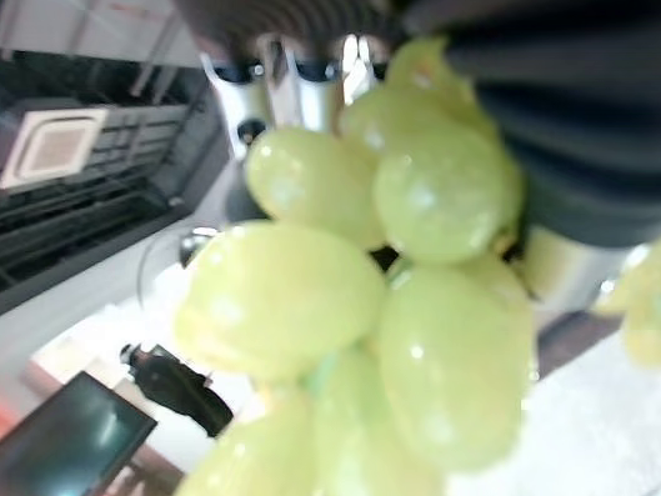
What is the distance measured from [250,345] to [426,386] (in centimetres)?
3.5

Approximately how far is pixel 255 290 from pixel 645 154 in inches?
2.57

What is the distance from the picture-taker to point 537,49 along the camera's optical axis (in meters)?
0.048

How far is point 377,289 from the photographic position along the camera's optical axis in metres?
0.083

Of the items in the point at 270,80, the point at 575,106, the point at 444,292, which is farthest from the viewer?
the point at 270,80

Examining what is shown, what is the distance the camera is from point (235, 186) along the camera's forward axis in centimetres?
10.1

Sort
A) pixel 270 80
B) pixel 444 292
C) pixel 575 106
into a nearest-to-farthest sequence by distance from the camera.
pixel 575 106
pixel 444 292
pixel 270 80

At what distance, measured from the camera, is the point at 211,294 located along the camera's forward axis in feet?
0.267

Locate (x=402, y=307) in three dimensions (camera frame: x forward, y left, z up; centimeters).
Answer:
(7.7, -1.4, -1.2)

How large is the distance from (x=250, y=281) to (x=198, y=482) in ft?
0.151

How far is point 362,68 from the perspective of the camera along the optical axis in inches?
4.16

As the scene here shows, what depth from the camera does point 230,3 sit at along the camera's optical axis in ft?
0.269

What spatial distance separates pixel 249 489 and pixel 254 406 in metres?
0.018

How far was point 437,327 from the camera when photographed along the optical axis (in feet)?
0.232

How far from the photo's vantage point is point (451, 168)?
0.237 ft

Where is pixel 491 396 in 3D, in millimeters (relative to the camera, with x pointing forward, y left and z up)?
(69, -29, -27)

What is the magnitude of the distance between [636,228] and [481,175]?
0.086 feet

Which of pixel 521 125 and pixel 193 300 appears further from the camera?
pixel 193 300

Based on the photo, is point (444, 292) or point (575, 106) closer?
point (575, 106)

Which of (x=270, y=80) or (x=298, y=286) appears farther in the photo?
(x=270, y=80)

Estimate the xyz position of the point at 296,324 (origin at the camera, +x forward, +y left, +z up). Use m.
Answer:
(0.078, 0.007, -0.015)

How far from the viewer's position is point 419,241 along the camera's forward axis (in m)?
0.076

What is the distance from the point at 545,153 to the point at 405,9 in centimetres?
3.1
